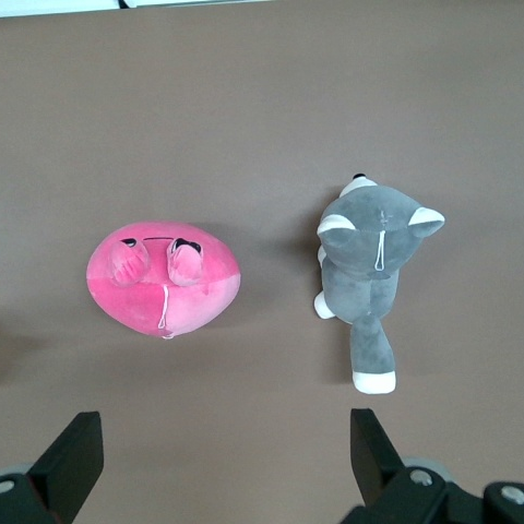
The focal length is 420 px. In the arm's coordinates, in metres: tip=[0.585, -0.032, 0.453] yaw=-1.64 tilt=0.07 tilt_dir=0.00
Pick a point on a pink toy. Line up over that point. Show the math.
Pink toy: pixel (161, 277)
Spot straight below the gripper: (246, 291)
Error right in the image ~ -0.089 m
Error up in the image ~ 0.033 m
Image right, in the arm's axes = (cos(yaw), sin(yaw)) = (cos(-1.64), sin(-1.64)) = (-0.069, -0.998)
Image up, in the arm's axes = (-sin(yaw), cos(yaw)) = (0.998, -0.069)
Move = error right * image right + error up * image up = -0.089 * (-0.069, -0.998) + 0.033 * (0.998, -0.069) = (0.039, 0.087) m
Goal = tip + move = (0.585, -0.032) + (0.039, 0.087) = (0.624, 0.055) m
Distance to move = sqrt(0.039**2 + 0.087**2) = 0.095 m
Lined up to begin with (within 0.02 m)? 0.095 >= 0.02, so no
